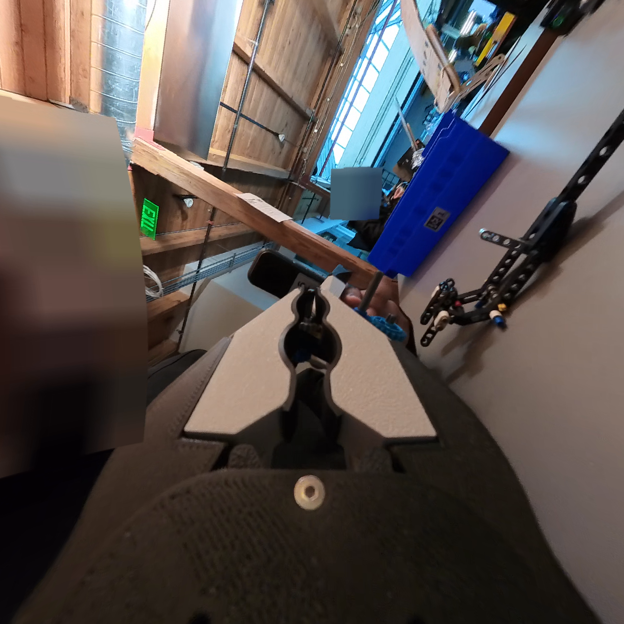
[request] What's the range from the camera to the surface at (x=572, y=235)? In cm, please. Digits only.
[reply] 17.7
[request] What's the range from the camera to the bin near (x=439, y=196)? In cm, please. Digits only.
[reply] 46.5
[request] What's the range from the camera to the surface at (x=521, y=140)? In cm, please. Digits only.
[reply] 38.6
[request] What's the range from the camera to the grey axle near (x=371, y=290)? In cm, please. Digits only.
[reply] 16.6
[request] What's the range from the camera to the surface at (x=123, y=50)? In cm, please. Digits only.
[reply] 157.4
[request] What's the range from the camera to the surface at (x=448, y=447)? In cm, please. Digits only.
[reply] 6.2
